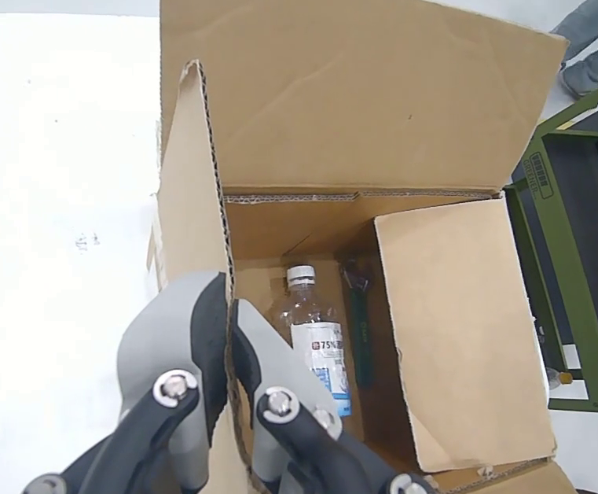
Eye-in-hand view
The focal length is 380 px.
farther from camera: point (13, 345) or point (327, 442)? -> point (13, 345)
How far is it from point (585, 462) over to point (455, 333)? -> 155.8 centimeters
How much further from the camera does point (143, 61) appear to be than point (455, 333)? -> 11.1 centimeters
